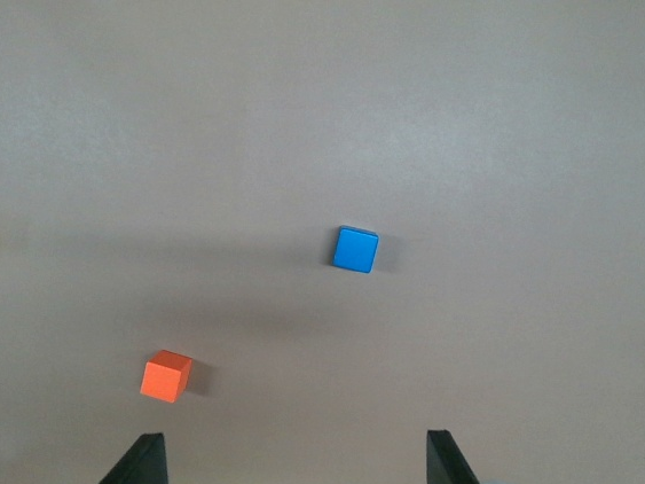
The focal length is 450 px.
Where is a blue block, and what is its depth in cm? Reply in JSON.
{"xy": [354, 255], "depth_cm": 56.5}
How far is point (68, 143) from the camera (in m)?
0.600
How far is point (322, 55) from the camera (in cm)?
56.4
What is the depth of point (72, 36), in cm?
57.3
